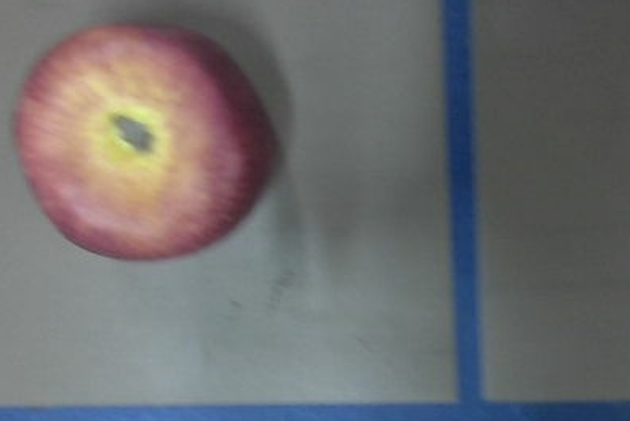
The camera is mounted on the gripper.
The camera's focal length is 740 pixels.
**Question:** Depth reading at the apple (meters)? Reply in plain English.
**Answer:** Estimated at 0.206 metres.

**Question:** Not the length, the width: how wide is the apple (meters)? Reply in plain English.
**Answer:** I'd put it at 0.070 metres.

